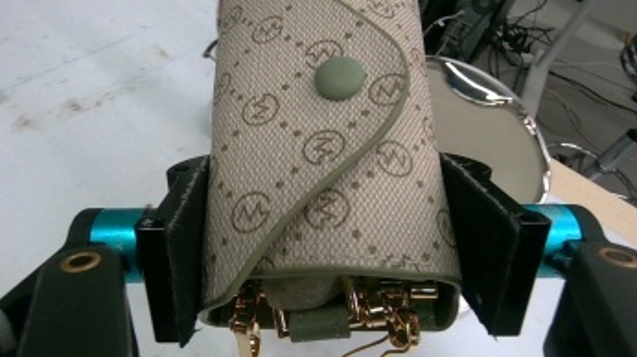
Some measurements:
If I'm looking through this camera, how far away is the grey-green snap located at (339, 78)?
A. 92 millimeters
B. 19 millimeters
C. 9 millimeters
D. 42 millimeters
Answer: A. 92 millimeters
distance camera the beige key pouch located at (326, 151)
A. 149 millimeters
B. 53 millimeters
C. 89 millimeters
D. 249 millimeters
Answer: C. 89 millimeters
